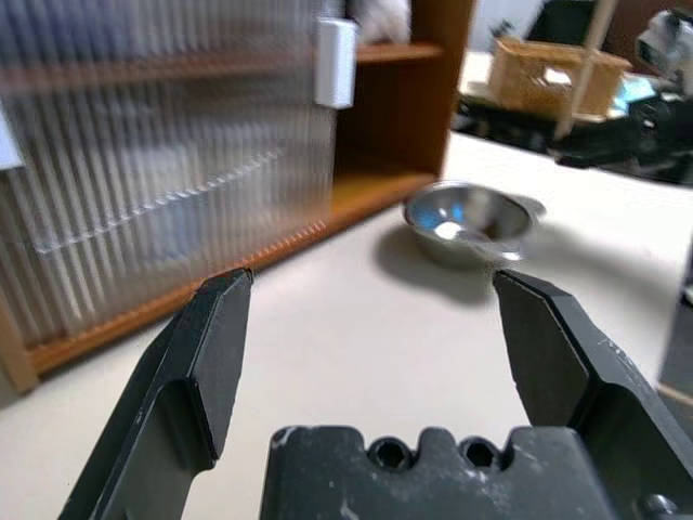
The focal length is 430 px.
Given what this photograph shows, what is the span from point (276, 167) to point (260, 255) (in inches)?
2.82

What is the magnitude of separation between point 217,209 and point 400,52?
22.6 cm

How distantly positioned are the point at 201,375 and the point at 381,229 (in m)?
0.373

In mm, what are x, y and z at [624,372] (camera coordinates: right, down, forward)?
(47, 19, 70)

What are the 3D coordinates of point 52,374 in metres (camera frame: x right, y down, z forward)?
(-0.173, 0.067, 0.248)

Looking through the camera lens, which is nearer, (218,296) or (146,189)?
(218,296)

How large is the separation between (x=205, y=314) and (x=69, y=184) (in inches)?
7.49

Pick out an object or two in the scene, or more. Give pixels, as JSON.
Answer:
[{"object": "wicker basket", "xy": [551, 76]}]

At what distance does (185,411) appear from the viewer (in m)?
0.071

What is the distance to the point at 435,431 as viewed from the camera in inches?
2.52

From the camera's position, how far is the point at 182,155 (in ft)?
0.868

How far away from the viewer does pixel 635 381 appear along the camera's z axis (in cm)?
6.9

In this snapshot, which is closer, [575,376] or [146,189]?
[575,376]

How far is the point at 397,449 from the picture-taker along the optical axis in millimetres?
63

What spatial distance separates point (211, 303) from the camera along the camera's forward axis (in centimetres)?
8.5

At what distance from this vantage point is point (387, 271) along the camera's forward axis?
0.366 m

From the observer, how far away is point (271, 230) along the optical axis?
347mm
